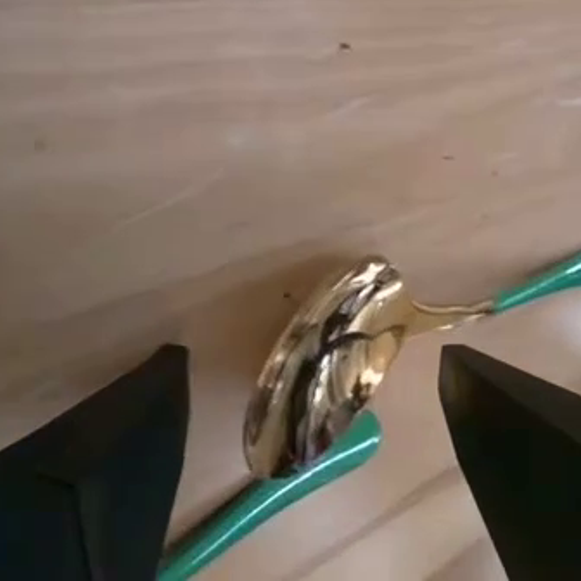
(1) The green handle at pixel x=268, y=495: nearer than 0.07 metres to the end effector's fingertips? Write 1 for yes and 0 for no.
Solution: 1
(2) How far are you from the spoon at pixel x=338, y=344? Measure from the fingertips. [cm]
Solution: 0.8 centimetres
